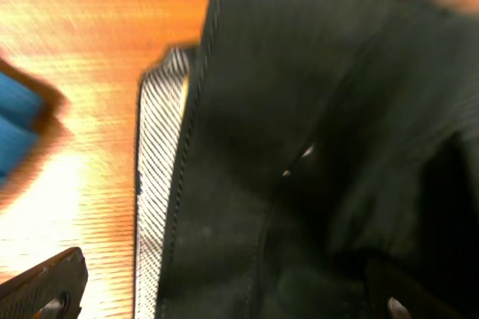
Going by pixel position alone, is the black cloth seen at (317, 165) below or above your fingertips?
above
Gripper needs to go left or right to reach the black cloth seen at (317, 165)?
right
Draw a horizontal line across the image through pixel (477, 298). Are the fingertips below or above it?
above
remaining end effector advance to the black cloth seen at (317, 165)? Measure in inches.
2.1 in
